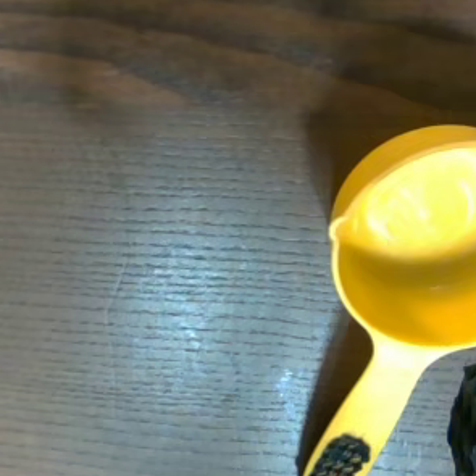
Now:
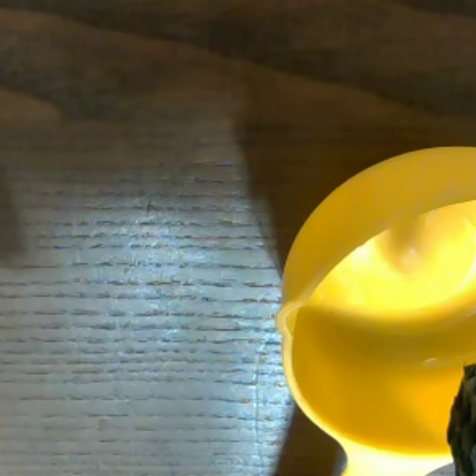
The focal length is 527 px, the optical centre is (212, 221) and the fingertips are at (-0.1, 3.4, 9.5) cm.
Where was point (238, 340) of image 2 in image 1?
[294, 272]
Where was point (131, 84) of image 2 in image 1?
[233, 82]
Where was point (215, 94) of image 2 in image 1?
[289, 90]
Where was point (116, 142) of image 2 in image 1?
[220, 121]
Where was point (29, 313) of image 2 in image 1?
[146, 245]
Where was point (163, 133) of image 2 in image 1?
[252, 116]
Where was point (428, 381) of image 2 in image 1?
[435, 302]
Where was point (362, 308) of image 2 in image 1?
[388, 246]
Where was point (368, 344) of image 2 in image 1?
[392, 274]
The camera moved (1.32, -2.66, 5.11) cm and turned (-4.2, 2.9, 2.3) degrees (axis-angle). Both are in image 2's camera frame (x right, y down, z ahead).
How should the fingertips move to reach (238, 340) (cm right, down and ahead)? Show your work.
Match in image 1: (294, 272)
Lens distortion: small
Corrected for the turn = (294, 272) rotated by (4.2, -2.9, -2.3) degrees = (268, 230)
Disparity in y = 230 - 340 = -110 px
Pixels from centre = 230 - 221 = 9 px
Depth = (focal length * move down - pixels from centre * move ahead) / disparity = (527 * (-2.66) - 9 * 5.11) / (-110) = (-1401.82 - 45.99) / (-110) = -1447.81 / (-110) = 13.2 cm
Right of the camera = (x - centre x) * depth / focal length = (238 - 212) * 13.2 / 527 = 0.7 cm
Down from the camera = (y - centre y) * depth / focal length = (340 - 221) * 13.2 / 527 = 3.0 cm
Offset = (right, down, depth) - fingertips = (0.7, 3.0, 13.2) - (-0.1, 3.4, 9.5) = (0.8, -0.4, 3.7) cm
Would the fingertips close on that exact spot? no
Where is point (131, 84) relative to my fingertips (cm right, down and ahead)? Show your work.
Match in image 1: (233, 82)
Lens distortion: small
Corrected for the turn = (233, 82) rotated by (4.2, -2.9, -2.3) degrees = (200, 40)
Disparity in x = 200 - 131 = 69 px
Pixels from centre = 200 - 212 = -12 px
Depth = (focal length * move right - pixels from centre * move ahead) / disparity = (527 * 1.32 - (-12) * 5.11) / 69 = (695.64 - (-61.32)) / 69 = 756.96 / 69 = 11.0 cm
Right of the camera = (x - centre x) * depth / focal length = (131 - 212) * 11.0 / 527 = -1.7 cm
Down from the camera = (y - centre y) * depth / focal length = (84 - 221) * 11.0 / 527 = -2.9 cm
Offset = (right, down, depth) - fingertips = (-1.7, -2.9, 11.0) - (-0.1, 3.4, 9.5) = (-1.6, -6.3, 1.5) cm
Would the fingertips close on that exact spot? no
